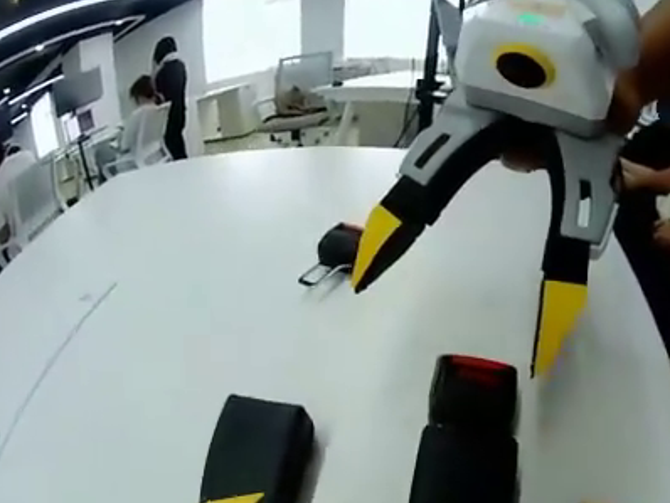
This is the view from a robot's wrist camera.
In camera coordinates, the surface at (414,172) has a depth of 19.5 cm.
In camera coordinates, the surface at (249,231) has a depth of 42.0 cm.
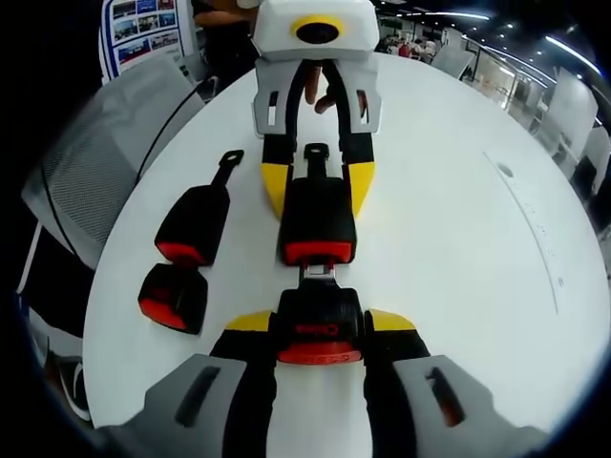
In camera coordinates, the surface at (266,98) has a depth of 12.6 cm.
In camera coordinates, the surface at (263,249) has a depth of 16.3 cm.
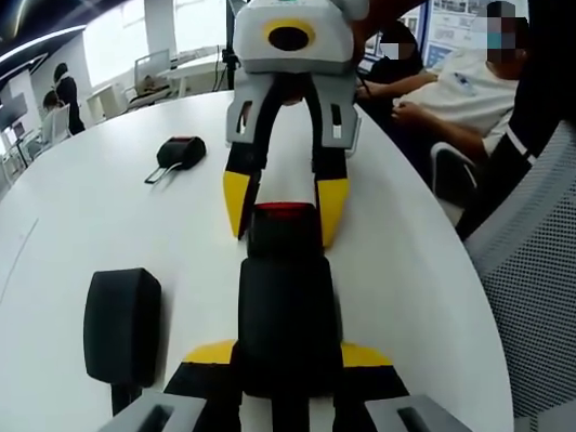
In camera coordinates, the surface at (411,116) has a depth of 64.0 cm.
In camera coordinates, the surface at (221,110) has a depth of 39.9 cm.
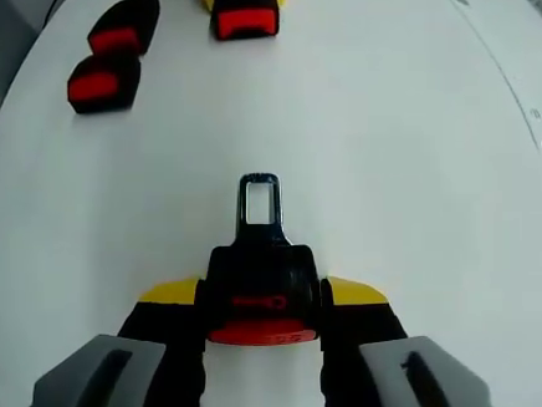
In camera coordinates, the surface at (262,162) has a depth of 15.6 cm.
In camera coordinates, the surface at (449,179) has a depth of 16.2 cm.
